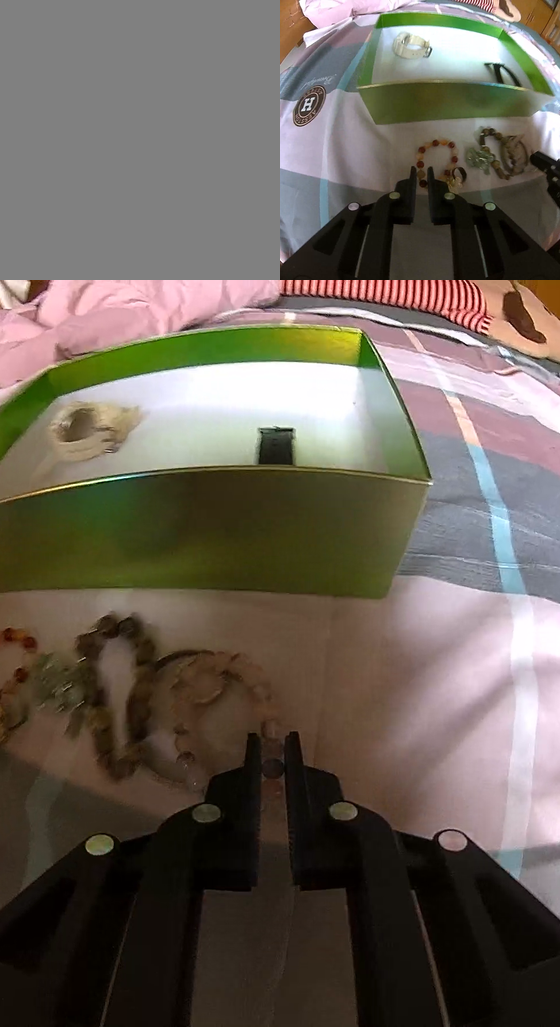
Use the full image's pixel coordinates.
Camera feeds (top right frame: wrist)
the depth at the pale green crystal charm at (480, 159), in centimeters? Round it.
15 cm.
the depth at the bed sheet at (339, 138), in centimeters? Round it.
15 cm.
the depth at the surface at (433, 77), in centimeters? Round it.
19 cm.
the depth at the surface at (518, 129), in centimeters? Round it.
17 cm.
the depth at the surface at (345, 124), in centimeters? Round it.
16 cm.
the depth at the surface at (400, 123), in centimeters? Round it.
16 cm.
